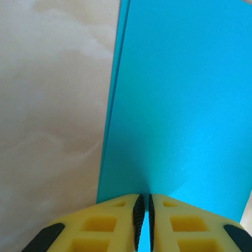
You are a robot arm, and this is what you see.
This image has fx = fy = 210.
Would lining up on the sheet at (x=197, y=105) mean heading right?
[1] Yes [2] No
[1] Yes
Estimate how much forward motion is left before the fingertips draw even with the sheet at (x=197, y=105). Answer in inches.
0.6 in.
